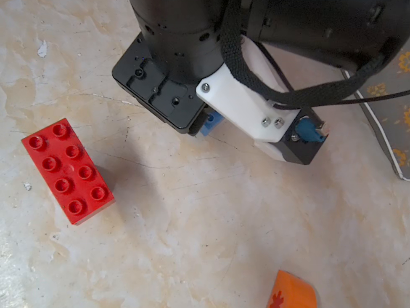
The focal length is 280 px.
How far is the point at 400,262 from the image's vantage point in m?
0.331

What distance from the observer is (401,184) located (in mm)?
360

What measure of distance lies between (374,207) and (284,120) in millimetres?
226

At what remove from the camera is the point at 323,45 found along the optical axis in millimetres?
125

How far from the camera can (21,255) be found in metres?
0.247

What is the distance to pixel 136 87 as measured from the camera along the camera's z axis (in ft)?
0.684

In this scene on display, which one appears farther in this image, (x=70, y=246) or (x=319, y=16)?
(x=70, y=246)

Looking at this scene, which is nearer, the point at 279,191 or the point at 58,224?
the point at 58,224

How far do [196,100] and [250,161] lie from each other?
13.4 centimetres

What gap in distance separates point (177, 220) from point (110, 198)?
0.097 m

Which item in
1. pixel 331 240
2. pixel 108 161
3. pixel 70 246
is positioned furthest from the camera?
pixel 331 240

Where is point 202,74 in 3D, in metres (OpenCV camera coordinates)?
(-0.001, -0.049, 0.195)

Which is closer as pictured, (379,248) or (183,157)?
(183,157)

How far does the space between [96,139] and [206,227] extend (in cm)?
13.7

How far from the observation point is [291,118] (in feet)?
0.667

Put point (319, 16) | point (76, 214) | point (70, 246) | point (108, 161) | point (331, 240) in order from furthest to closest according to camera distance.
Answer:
1. point (331, 240)
2. point (108, 161)
3. point (70, 246)
4. point (76, 214)
5. point (319, 16)

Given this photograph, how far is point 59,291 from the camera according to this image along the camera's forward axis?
0.805 ft

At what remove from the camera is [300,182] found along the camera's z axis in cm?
32.7

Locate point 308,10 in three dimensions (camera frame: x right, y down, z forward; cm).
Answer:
(4.1, -5.2, 11.6)

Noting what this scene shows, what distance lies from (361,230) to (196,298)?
21.3 cm

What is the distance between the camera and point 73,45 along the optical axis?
1.004 feet

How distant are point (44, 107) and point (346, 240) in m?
0.353

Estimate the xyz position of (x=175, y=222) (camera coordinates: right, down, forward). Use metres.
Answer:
(-0.029, 0.065, 0.283)
